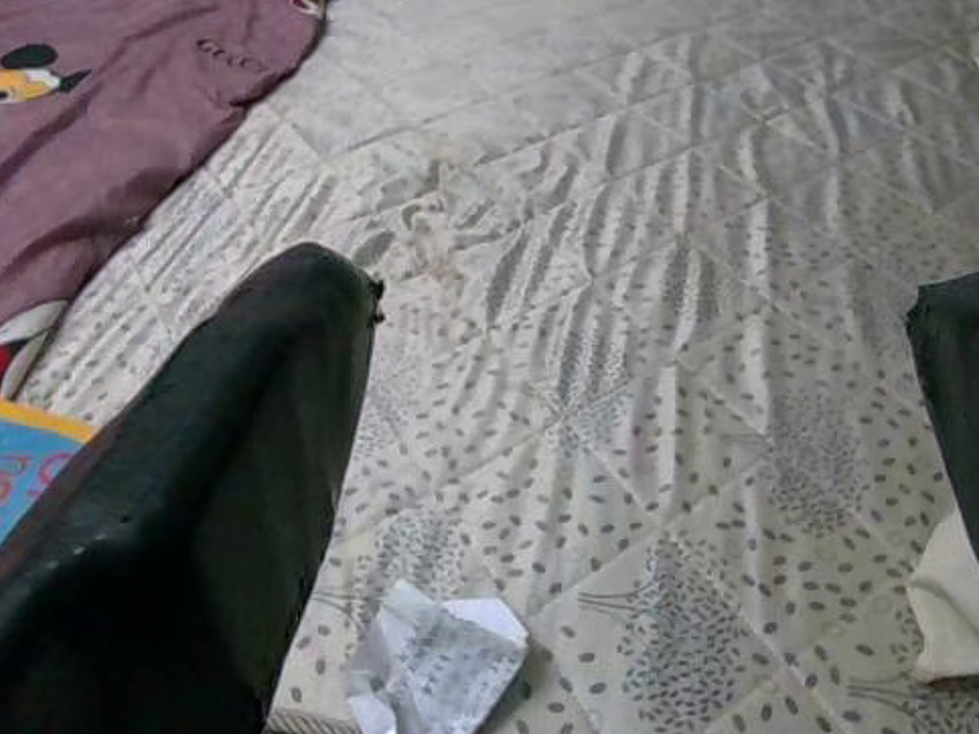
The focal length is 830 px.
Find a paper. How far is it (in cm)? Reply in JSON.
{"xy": [430, 670], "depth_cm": 42.2}
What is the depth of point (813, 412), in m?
0.563
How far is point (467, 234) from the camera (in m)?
0.710
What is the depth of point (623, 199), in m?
0.739
